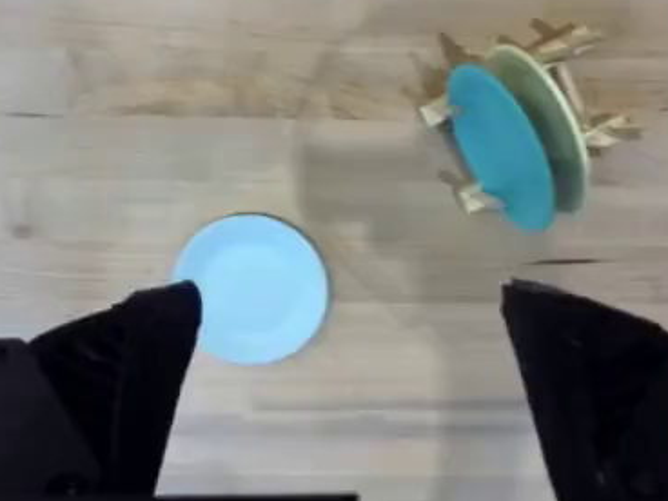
how far away is the blue plate at x=253, y=287 from the camera in this shot
49.5 centimetres
Estimate how far from the lens pixel x=171, y=271 is.
49.8 centimetres
how far is pixel x=287, y=449 from the blue plate at x=253, y=287 in real life
13.8 centimetres
Is it more than 80 centimetres from the camera to pixel x=242, y=222?
nope
Any idea how far pixel x=242, y=222 is from the rack at x=570, y=42?
25.9 centimetres
Give me the direct distance from pixel x=46, y=324 to pixel x=501, y=126.
36.2 centimetres
